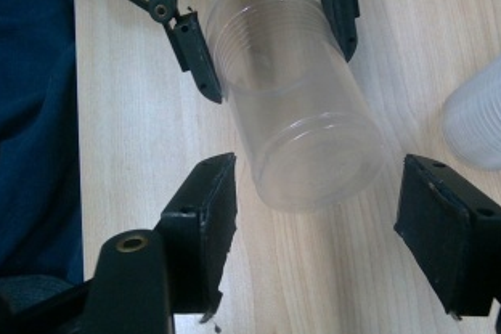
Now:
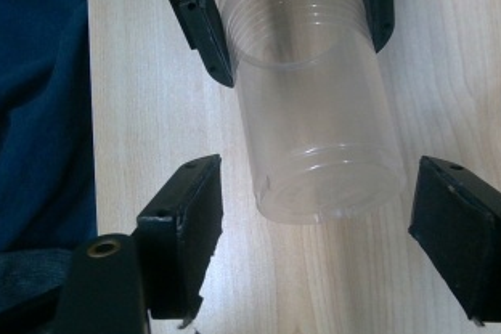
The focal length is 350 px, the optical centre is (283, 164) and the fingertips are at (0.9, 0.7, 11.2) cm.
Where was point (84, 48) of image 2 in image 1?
[72, 85]
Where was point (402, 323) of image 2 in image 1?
[368, 322]
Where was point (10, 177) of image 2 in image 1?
out of view
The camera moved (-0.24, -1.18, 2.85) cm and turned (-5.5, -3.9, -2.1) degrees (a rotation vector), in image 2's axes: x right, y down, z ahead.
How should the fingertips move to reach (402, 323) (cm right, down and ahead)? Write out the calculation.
Match in image 1: (368, 322)
Lens distortion: small
With the camera's turn undone = (368, 322) rotated by (5.5, 3.9, 2.1) degrees = (385, 289)
Parallax in y = 289 - 323 = -34 px
Pixels from centre = 289 - 164 = 125 px
Depth = (focal length · move down - pixels from centre · move ahead) / parallax = (350 · (-1.18) - 125 · 2.85) / (-34) = (-413 - 356.25) / (-34) = -769.25 / (-34) = 22.6 cm
Right of the camera = (x - centre x) · depth / focal length = (402 - 283) · 22.6 / 350 = 7.7 cm
Down from the camera = (y - centre y) · depth / focal length = (323 - 164) · 22.6 / 350 = 10.3 cm
Offset = (right, down, depth) - fingertips = (7.7, 10.3, 22.6) - (0.9, 0.7, 11.2) = (6.8, 9.6, 11.4) cm
If I closed now, would that point be between the fingertips? no
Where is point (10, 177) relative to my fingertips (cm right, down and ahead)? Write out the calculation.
Match in image 1: out of view, so can't triangulate
Depth by eye ≈ 24.0 cm
Right of the camera ≈ -18.9 cm
Down from the camera ≈ 0.9 cm
Offset = (right, down, depth) - fingertips = (-18.9, 0.9, 24.0) - (0.9, 0.7, 11.2) = (-19.8, 0.2, 12.8) cm
If I closed now, would that point be between the fingertips? no
